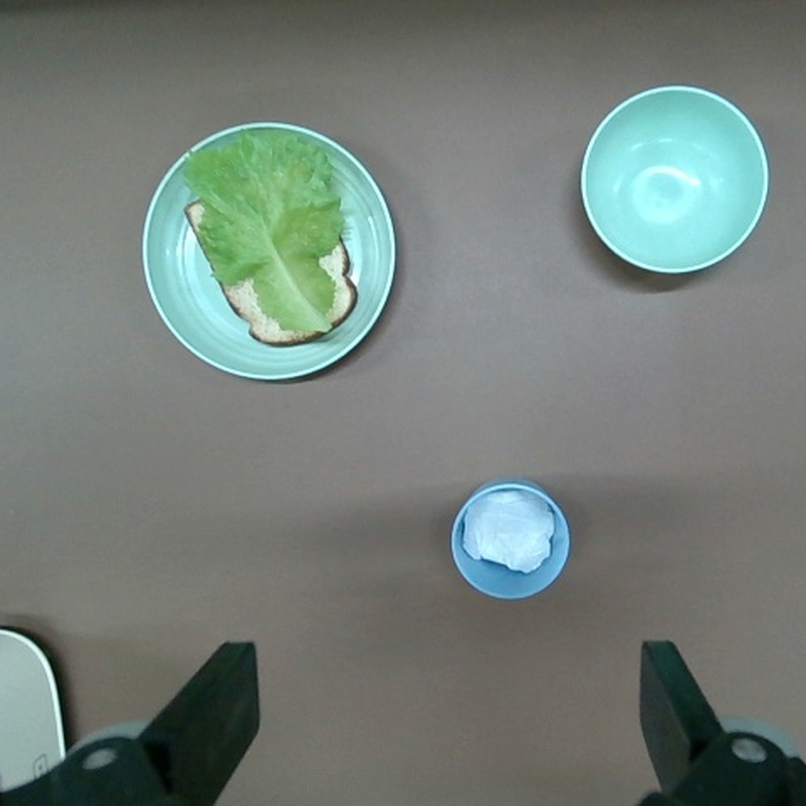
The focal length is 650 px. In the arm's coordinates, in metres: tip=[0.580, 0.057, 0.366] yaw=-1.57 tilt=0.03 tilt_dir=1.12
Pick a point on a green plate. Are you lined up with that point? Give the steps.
Green plate: at (193, 309)
Where the gripper would land: (491, 451)
Error right in the picture ≈ -0.237 m
Error up in the picture ≈ 0.119 m
Picture right, in the arm's axes = (cos(yaw), sin(yaw)) = (cos(-1.57), sin(-1.57)) = (0.001, -1.000)
Picture up, in the arm's axes = (-sin(yaw), cos(yaw)) = (1.000, 0.001)
Move = error right × picture right + error up × picture up = -0.237 × (0.001, -1.000) + 0.119 × (1.000, 0.001) = (0.119, 0.237) m
New position = tip + move = (0.580, 0.057) + (0.119, 0.237) = (0.699, 0.294) m
Length of the move = √(0.119² + 0.237²) = 0.265 m
Lined up (within 0.02 m)? 0.265 ≥ 0.02, so no
